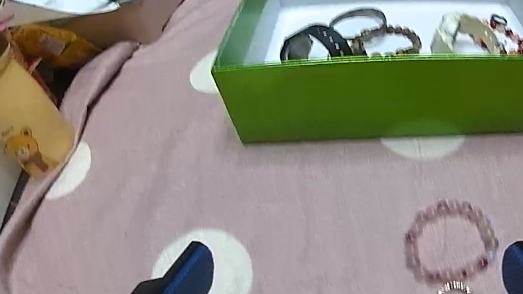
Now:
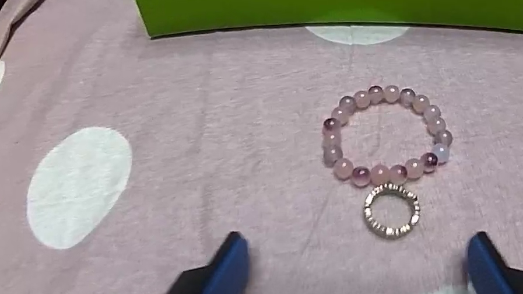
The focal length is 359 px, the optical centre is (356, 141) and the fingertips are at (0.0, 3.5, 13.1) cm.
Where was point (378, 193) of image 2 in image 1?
[446, 290]
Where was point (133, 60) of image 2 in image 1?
[231, 167]
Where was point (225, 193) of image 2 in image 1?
[334, 291]
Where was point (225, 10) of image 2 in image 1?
[310, 126]
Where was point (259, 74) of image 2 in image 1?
[347, 190]
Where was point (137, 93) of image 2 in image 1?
[243, 201]
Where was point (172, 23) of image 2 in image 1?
[263, 134]
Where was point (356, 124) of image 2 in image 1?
[428, 234]
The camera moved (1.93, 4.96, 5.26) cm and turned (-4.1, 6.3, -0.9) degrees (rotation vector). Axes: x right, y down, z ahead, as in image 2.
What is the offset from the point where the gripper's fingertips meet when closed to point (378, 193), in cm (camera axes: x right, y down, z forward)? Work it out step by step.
Same point in image 1: (446, 290)
Lens distortion: too large to triangulate
Depth by eye ≈ 14.2 cm
Right of the camera = (x - centre x) * depth / focal length = (378 - 356) * 14.2 / 359 = 0.9 cm
Down from the camera = (y - centre y) * depth / focal length = (193 - 141) * 14.2 / 359 = 2.1 cm
From the fingertips = (right, down, depth) - fingertips = (0.9, 2.1, 14.2) - (0.0, 3.5, 13.1) = (0.9, -1.4, 1.1) cm
Between the fingers? maybe
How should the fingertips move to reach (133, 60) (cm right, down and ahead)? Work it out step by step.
Same point in image 1: (231, 167)
Lens distortion: too large to triangulate
Depth by eye ≈ 18.6 cm
Right of the camera ≈ -13.7 cm
Down from the camera ≈ -5.0 cm
From the fingertips = (right, down, depth) - fingertips = (-13.7, -5.0, 18.6) - (0.0, 3.5, 13.1) = (-13.7, -8.5, 5.5) cm
Between the fingers? no
